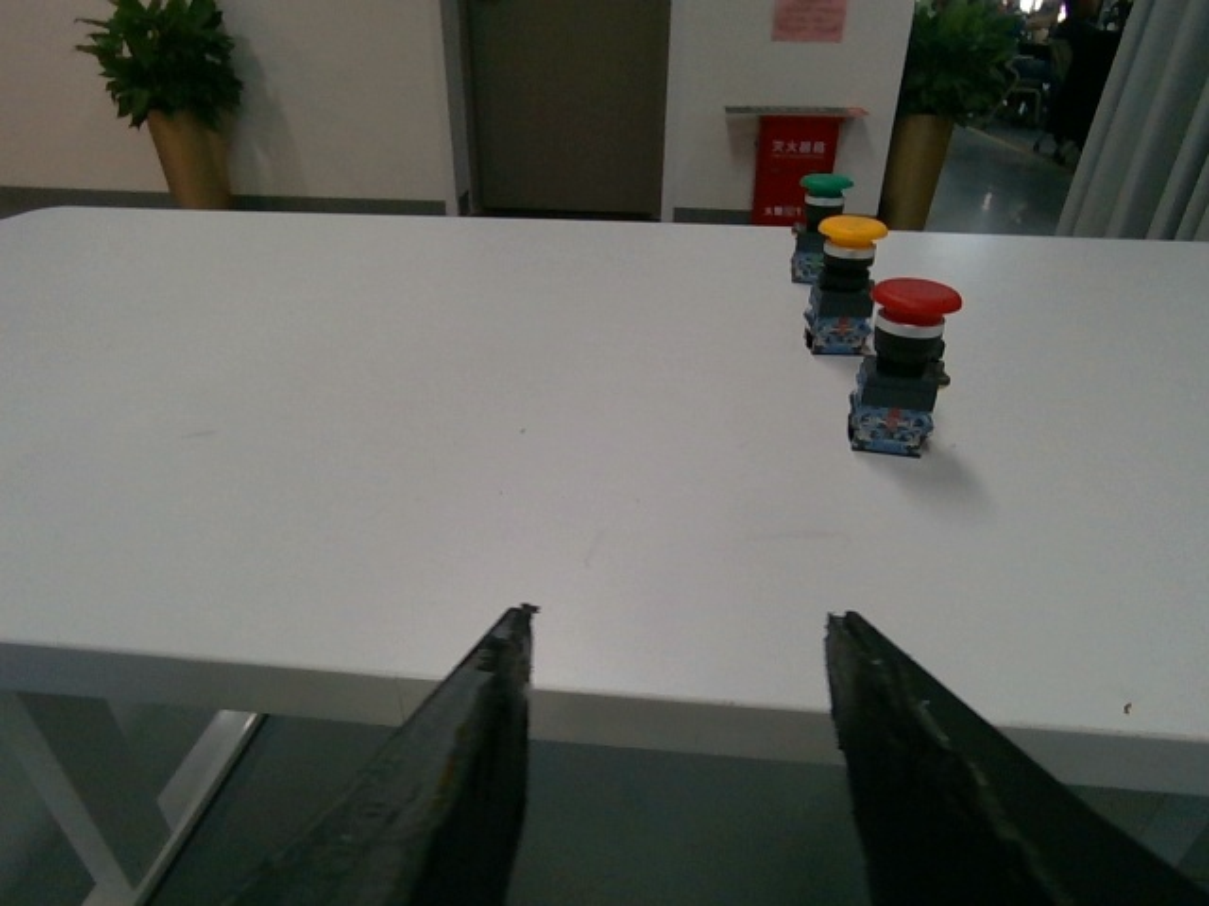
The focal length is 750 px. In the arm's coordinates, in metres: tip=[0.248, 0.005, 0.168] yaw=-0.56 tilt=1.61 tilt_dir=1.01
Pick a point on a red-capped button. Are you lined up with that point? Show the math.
Red-capped button: pixel (902, 365)
Going straight down, the gripper lands: below the image
Gap right in the image ≈ 0.124 m
Gap up in the image ≈ 0.244 m
Image right, in the arm's axes = (cos(yaw), sin(yaw)) = (cos(-0.56), sin(-0.56)) = (0.847, -0.531)
Image up, in the arm's axes = (-sin(yaw), cos(yaw)) = (0.531, 0.847)
Move = gap right · image right + gap up · image up = 0.124 · (0.847, -0.531) + 0.244 · (0.531, 0.847) = (0.235, 0.141) m
New position = tip + move = (0.248, 0.005) + (0.235, 0.141) = (0.483, 0.146) m
Length of the move = √(0.235² + 0.141²) = 0.274 m
Lined up (within 0.02 m)? 0.274 ≥ 0.02, so no
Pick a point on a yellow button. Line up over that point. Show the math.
Yellow button: pixel (847, 285)
Going straight down, the gripper lands: below the image
Gap right in the image ≈ 0.135 m
Gap up in the image ≈ 0.369 m
Image right, in the arm's axes = (cos(yaw), sin(yaw)) = (cos(-0.56), sin(-0.56)) = (0.847, -0.531)
Image up, in the arm's axes = (-sin(yaw), cos(yaw)) = (0.531, 0.847)
Move = gap right · image right + gap up · image up = 0.135 · (0.847, -0.531) + 0.369 · (0.531, 0.847) = (0.310, 0.241) m
New position = tip + move = (0.248, 0.005) + (0.310, 0.241) = (0.558, 0.246) m
Length of the move = √(0.310² + 0.241²) = 0.393 m
Already lined up (within 0.02 m)? 0.393 ≥ 0.02, so no
